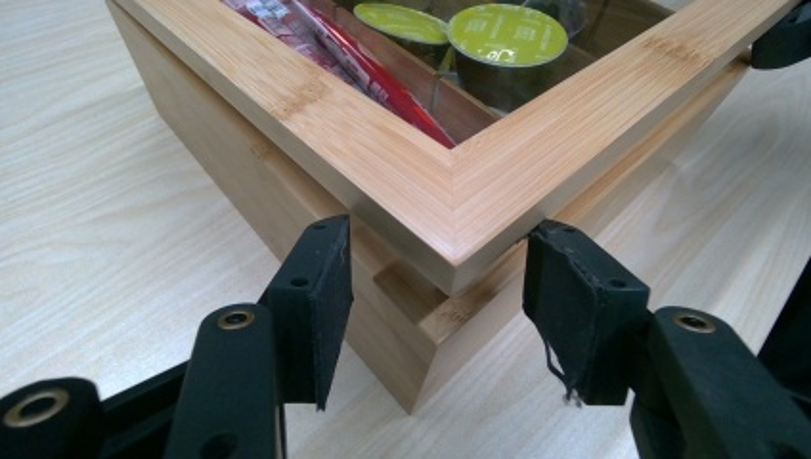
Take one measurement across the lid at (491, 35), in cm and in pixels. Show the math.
True span ≈ 5.2 cm
Edges: (450, 35), (567, 35)
Span in pixels = 567 − 450 = 117 px
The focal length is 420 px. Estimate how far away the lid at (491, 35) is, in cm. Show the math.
Distance = focal length × true span / span in pixels = 420 × 5.2 / 117 = 18.7 cm
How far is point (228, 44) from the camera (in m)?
0.132
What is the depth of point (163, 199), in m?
0.215
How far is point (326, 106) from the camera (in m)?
0.105
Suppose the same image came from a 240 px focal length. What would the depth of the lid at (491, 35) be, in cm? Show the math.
Distance = focal length × true span / span in pixels = 240 × 5.2 / 117 = 10.7 cm
